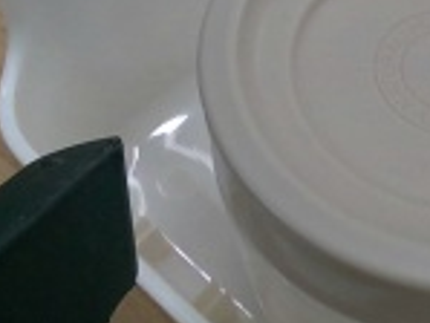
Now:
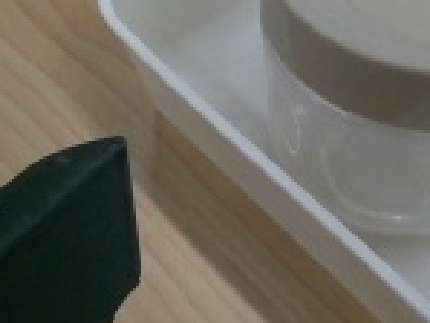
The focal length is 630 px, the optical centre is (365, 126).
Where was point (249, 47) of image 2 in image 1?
hidden
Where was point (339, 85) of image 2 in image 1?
[331, 290]
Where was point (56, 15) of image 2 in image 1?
out of view
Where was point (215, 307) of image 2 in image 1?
out of view
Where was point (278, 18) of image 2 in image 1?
[233, 186]
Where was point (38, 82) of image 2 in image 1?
out of view
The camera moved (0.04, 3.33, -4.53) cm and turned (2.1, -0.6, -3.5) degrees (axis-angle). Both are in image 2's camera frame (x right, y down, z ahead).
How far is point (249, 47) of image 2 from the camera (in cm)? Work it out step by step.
Match in image 1: hidden, so can't triangulate
Depth by eye ≈ 23.3 cm
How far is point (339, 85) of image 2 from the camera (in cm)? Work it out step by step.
Match in image 1: (331, 290)
Lens distortion: small
With the camera's turn undone = (331, 290) rotated by (-2.1, 0.6, 3.5) degrees = (327, 313)
Disparity in y = 313 − 85 = 228 px
Pixels from centre = 313 − 126 = 187 px
Depth = (focal length × move down − pixels from centre × move ahead) ÷ disparity = (630 × 3.33 − 187 × (-4.53)) ÷ 228 = (2097.9 − (-847.11)) ÷ 228 = 2945.01 ÷ 228 = 12.9 cm
